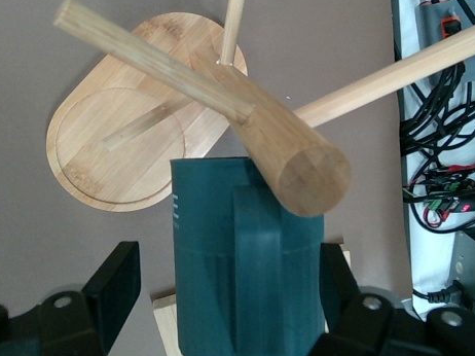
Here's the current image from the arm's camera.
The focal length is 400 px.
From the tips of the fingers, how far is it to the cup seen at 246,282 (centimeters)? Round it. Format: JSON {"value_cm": 2}
